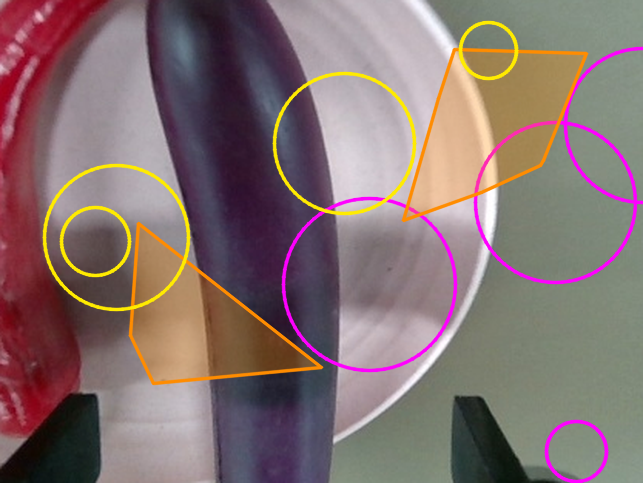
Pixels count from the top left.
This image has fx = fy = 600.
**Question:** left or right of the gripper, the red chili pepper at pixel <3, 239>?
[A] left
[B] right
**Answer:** A

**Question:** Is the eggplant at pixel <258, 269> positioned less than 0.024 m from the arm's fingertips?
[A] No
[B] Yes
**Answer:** A

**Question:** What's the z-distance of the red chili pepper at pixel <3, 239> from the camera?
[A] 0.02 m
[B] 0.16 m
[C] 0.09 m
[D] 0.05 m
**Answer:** B

